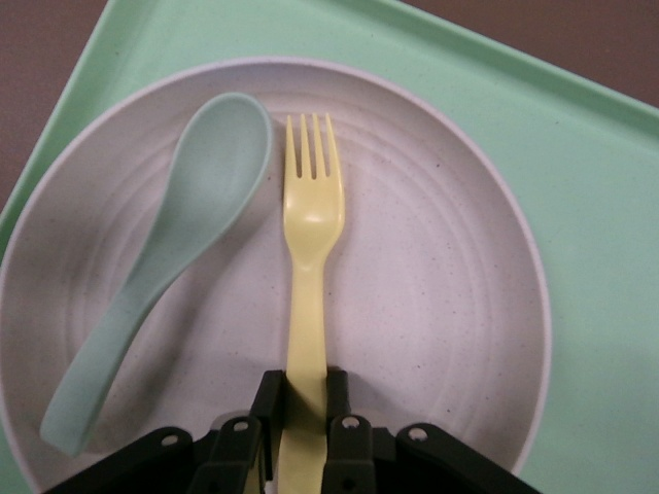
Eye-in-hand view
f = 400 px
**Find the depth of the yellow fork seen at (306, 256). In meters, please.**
around 0.155 m

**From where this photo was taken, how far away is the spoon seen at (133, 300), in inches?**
around 5.6 in

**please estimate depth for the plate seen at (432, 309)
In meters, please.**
around 0.160 m

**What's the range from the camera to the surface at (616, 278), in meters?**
around 0.163 m

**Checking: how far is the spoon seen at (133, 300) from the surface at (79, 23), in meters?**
around 0.136 m

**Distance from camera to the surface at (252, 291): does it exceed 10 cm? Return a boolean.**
true

